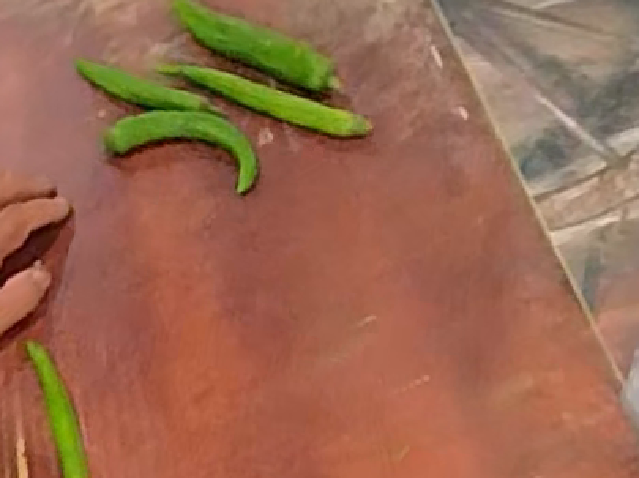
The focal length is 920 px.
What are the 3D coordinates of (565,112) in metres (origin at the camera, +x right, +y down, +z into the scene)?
(0.164, -0.083, 0.656)

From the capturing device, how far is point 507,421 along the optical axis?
49.3cm

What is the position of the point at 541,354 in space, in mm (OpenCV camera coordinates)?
(121, 64, 518)

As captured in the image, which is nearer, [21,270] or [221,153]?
[21,270]

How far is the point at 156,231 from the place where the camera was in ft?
1.899

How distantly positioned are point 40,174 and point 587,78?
38.5cm

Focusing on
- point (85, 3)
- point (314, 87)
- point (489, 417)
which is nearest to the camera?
point (489, 417)

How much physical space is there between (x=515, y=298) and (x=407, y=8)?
25.6 centimetres

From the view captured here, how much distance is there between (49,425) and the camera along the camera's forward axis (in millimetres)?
479

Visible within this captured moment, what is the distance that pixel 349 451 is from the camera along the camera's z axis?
18.92 inches

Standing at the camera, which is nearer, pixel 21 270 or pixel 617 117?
pixel 21 270

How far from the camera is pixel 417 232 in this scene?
58.0cm

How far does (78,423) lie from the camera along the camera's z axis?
0.477 meters

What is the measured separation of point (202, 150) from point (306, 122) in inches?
2.80

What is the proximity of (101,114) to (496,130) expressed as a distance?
265 millimetres

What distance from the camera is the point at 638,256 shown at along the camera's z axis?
58.8 cm

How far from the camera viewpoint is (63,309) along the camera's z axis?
1.739 feet

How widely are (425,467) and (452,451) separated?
17 mm

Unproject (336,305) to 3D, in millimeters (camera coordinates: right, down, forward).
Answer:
(10, 40, 547)

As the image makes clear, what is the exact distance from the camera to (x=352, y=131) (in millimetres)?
618

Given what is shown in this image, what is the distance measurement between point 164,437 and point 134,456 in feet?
0.065

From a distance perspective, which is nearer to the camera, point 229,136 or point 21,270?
point 21,270

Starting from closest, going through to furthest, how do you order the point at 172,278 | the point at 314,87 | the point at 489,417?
the point at 489,417, the point at 172,278, the point at 314,87
